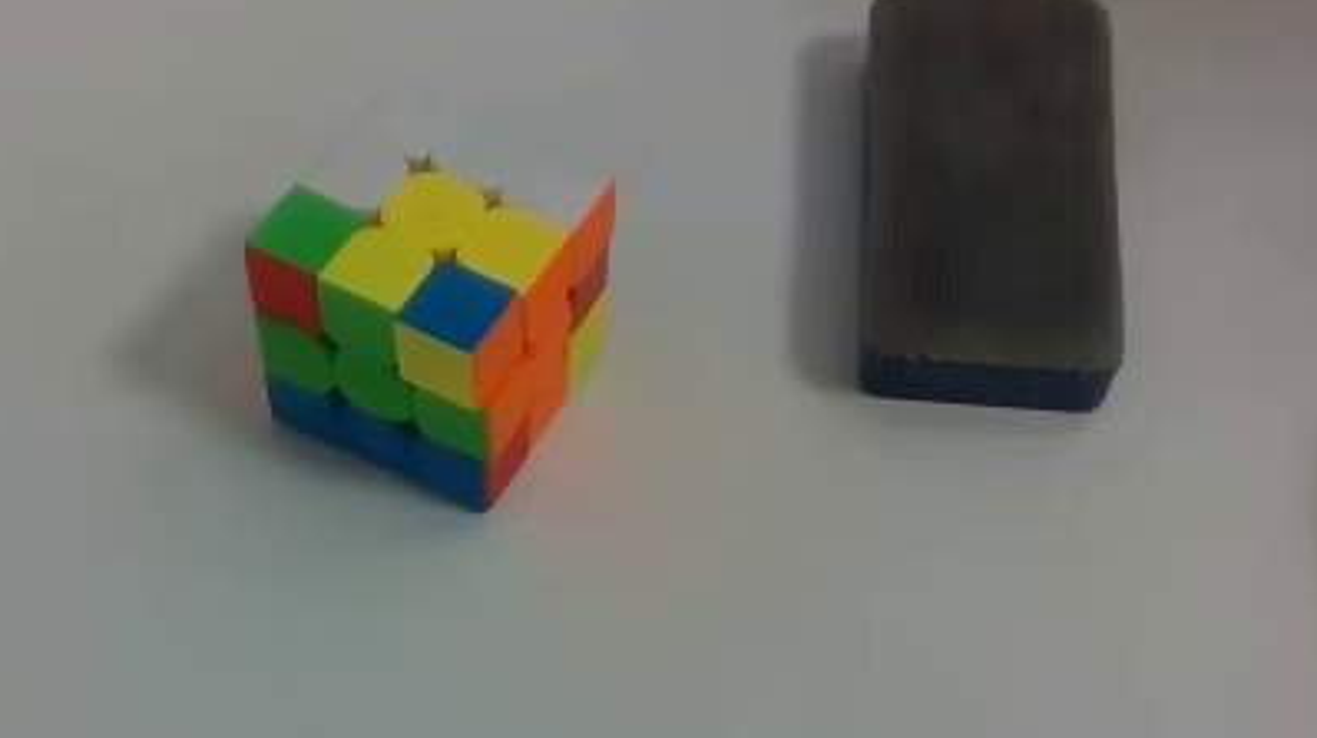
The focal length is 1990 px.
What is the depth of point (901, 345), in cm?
32.8
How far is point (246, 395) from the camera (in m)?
0.336
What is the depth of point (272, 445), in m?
0.329
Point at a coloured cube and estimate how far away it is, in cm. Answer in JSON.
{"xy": [431, 335], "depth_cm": 29.5}
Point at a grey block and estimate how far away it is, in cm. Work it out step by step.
Pixel: (987, 183)
Endpoints: (862, 193), (1116, 193)
Size in pixels = 1116 - 862 = 254 px
Physical size ≈ 4.3 cm
Distance from the camera = focal length · physical size / size in pixels = 1990 · 4.3 / 254 = 33.7 cm
